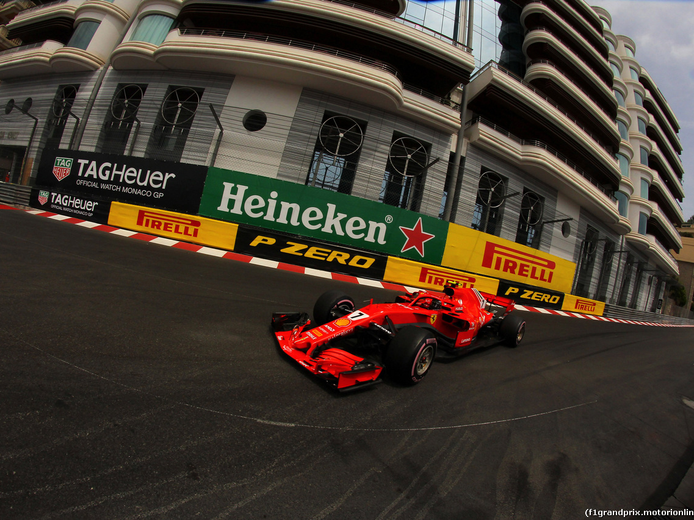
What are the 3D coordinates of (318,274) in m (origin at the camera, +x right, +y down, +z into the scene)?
(-0.78, 0.39, 8.31)

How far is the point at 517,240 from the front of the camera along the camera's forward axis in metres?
15.6

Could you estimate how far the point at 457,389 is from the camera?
3.24m

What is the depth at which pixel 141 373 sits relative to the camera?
222cm

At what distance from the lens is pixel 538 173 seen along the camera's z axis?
16.0 m

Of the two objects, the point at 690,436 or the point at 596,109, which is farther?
the point at 596,109

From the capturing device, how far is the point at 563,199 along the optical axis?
58.4 feet

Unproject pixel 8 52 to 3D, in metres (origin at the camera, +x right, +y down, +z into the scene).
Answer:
(-21.01, -12.89, 18.72)

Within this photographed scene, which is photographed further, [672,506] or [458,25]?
[458,25]

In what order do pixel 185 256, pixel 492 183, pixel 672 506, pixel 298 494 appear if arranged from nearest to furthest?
pixel 298 494 < pixel 672 506 < pixel 185 256 < pixel 492 183

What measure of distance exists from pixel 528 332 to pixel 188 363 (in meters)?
6.89

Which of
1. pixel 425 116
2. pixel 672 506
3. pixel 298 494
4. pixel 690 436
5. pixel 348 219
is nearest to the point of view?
pixel 298 494

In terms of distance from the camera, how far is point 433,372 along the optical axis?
3.55 m

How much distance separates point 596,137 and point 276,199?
23574 mm

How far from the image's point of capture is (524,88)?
50.1 feet

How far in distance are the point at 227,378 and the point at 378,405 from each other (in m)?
1.25

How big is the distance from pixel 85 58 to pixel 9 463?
21791 millimetres

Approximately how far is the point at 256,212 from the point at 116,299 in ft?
21.8

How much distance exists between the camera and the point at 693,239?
43278mm

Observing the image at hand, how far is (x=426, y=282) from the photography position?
1025 centimetres

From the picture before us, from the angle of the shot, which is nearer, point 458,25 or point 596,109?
point 458,25

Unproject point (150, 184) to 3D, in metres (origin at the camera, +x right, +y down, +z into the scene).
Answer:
(-6.54, -2.51, 10.15)

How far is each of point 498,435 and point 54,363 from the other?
134 inches
